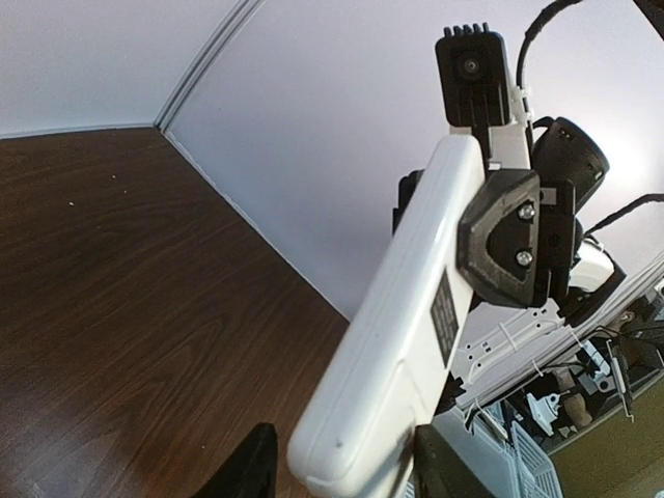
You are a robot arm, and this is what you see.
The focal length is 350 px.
what is distance of the remote located at (393, 343) to the camera

The depth is 74 mm.

Of the two, the spot at pixel (387, 225) and the spot at pixel (588, 459), which is closest to the camera?

The spot at pixel (387, 225) is closest.

Judge whether the spot at pixel (434, 143) lies more than 1000 mm away from the camera. Yes or no?

no

